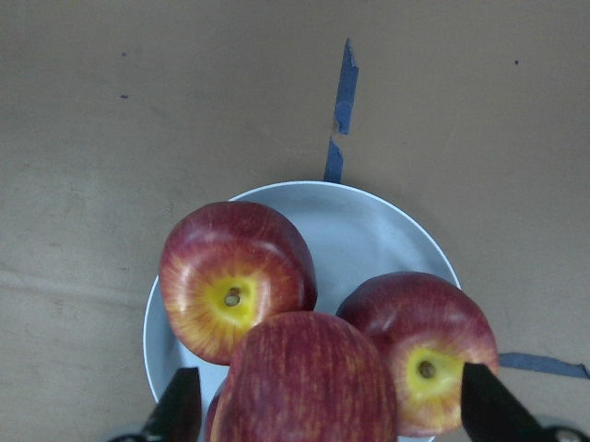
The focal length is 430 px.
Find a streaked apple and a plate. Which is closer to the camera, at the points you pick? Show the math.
Streaked apple: at (236, 264), depth ~ 18.0 cm
Plate: at (359, 237), depth ~ 23.9 cm
Compare the depths: 18.0 < 23.9
Closer: streaked apple
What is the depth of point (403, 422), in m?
0.17
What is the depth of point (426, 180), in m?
0.24
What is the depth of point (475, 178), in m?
0.24
